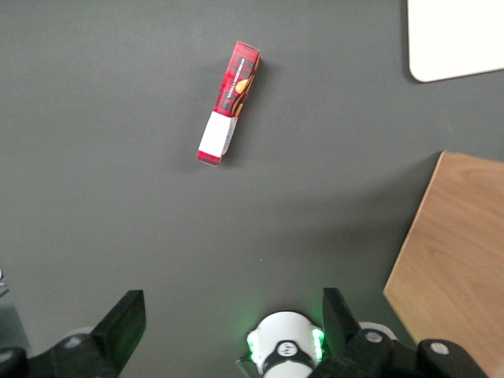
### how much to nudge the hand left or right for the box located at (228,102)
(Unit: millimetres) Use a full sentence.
Seen from the wrist camera, the box located at (228,102) is offset from the fingertips by 29 millimetres left.

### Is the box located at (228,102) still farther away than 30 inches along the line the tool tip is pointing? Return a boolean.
false

